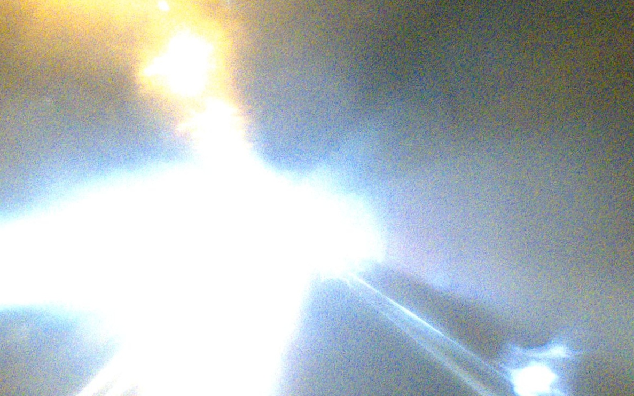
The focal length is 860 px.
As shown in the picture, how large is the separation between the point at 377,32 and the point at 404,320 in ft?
20.2

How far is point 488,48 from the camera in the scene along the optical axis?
13.4 metres

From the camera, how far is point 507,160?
1284 cm

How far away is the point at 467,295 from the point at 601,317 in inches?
245

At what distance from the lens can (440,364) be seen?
949 centimetres

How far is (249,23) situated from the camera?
16273mm

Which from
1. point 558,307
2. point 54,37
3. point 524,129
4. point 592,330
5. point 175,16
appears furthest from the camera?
point 54,37

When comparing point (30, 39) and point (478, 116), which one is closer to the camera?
point (478, 116)

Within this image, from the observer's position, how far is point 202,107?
26.0 m

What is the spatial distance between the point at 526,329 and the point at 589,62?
3306mm

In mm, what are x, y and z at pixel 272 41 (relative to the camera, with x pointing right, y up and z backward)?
(-851, 2824, -16350)

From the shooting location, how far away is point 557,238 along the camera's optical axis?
36.0ft

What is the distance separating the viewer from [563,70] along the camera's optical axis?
10.7 m

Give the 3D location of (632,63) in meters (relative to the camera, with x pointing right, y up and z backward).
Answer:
(3.18, 1.29, -8.79)

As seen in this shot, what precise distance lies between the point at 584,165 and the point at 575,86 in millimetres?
962

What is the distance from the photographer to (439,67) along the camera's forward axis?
16.9 meters

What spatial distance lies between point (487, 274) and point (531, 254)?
250 centimetres

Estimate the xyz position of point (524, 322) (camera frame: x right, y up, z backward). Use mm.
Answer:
(2787, -1598, -11606)

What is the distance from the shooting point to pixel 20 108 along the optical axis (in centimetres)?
2123

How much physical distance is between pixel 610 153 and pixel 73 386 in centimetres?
619

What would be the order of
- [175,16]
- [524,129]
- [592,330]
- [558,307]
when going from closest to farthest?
1. [592,330]
2. [558,307]
3. [524,129]
4. [175,16]

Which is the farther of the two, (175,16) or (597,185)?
(175,16)

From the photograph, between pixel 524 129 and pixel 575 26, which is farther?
pixel 524 129
